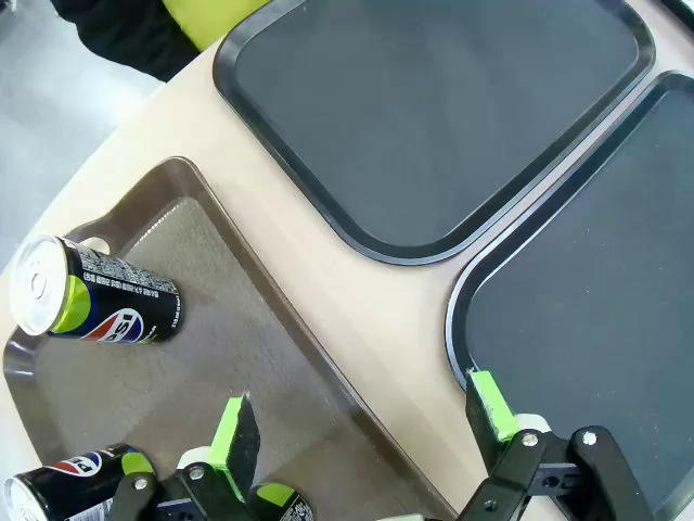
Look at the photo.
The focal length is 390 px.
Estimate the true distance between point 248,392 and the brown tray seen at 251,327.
About 44 millimetres
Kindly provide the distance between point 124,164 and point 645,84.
About 448 millimetres
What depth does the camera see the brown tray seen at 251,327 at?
About 251 millimetres
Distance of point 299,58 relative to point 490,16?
About 160 millimetres
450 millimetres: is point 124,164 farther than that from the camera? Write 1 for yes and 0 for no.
0
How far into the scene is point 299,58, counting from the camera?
About 271 millimetres
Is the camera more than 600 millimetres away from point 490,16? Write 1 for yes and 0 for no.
0
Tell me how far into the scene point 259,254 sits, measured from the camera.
About 259 millimetres
